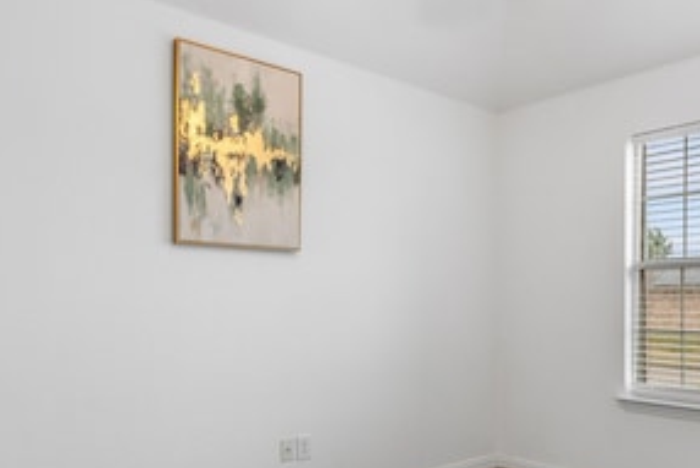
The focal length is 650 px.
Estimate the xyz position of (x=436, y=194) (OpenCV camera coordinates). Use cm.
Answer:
(58, -23, 410)

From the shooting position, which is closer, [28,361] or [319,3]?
[28,361]

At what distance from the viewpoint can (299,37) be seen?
356cm

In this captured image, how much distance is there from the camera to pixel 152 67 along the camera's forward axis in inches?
126

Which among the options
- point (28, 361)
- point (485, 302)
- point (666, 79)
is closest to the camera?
point (28, 361)

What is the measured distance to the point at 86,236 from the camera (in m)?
3.00

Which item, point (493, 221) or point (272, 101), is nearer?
point (272, 101)

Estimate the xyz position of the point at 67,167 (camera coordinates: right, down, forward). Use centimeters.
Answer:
(-108, -24, 298)

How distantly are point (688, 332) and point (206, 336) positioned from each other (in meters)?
2.48

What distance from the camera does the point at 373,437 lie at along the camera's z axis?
3.68 meters

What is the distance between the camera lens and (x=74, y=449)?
288cm

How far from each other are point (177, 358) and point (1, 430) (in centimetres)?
69

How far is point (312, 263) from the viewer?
3.59m

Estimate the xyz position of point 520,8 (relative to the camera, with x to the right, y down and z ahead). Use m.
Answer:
(0.97, -1.23, 3.63)

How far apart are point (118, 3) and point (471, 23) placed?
174 centimetres

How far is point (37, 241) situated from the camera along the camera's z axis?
289cm

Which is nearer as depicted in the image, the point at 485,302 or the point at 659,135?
the point at 659,135

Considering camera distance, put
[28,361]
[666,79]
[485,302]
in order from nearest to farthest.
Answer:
[28,361] → [666,79] → [485,302]

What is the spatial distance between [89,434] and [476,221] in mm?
2498

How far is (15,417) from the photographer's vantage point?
2.78 m

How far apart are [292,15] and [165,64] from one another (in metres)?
0.65

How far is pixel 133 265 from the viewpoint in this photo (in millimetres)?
3089

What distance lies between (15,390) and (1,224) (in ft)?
2.09
